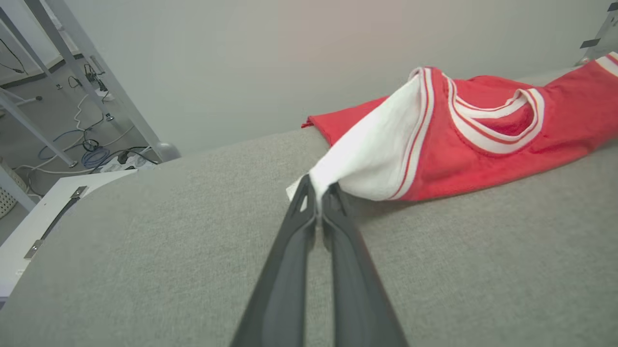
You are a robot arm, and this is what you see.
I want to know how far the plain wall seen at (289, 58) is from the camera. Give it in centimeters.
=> Approximately 47.9 centimeters.
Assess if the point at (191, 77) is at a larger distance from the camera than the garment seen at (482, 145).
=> yep
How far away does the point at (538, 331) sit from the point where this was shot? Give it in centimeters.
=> About 13.6 centimeters.
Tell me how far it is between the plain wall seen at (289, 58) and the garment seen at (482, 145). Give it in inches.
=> I get 15.2 inches.
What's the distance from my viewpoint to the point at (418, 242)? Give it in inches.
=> 7.3 inches, roughly.
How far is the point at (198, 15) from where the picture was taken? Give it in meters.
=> Somewhere near 0.401 meters.
